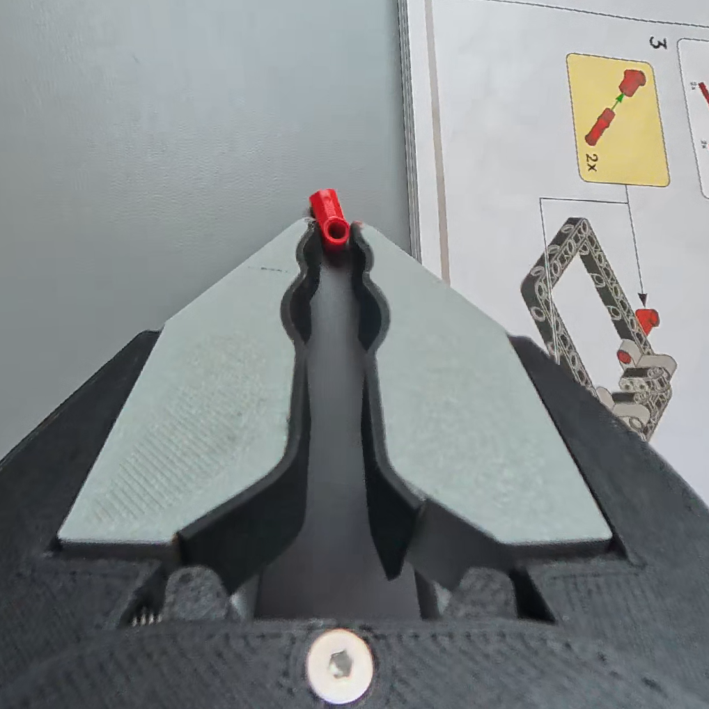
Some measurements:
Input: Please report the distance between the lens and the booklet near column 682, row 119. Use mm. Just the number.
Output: 172
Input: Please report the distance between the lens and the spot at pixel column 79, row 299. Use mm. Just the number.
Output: 136
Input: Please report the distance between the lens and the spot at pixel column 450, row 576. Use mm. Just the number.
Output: 75
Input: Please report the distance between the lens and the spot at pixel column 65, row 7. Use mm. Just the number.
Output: 141
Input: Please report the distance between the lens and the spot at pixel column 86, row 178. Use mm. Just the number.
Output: 139
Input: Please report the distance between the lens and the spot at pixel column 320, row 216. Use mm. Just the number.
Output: 144
